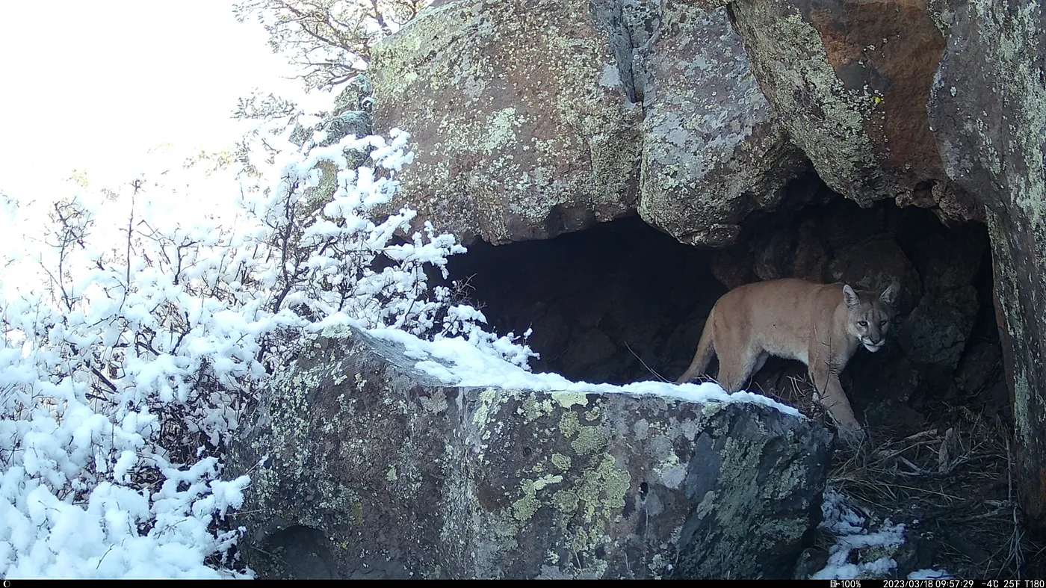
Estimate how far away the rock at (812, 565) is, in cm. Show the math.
Edges: (792, 578), (827, 551)
Physical size ~ 17.9 cm
Apparent size = sqrt((827 - 792)**2 + (578 - 551)**2) = 44 px
Focal length ~ 880 px
Distance = focal length * physical size / apparent size = 880 * 17.9 / 44 = 358.0 cm
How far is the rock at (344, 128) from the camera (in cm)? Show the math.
Edges: (324, 129), (371, 120)
Physical size ~ 37.3 cm
Apparent size = sqrt((371 - 324)**2 + (129 - 120)**2) = 48 px
Distance = focal length * physical size / apparent size = 880 * 37.3 / 48 = 683.8 cm
